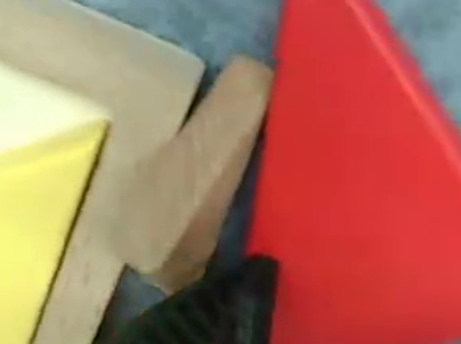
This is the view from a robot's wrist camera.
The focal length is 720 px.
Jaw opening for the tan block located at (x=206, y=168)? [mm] 13 mm.
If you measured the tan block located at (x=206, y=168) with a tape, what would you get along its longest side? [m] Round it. 0.03 m.
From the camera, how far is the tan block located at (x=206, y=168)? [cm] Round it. 10 cm.
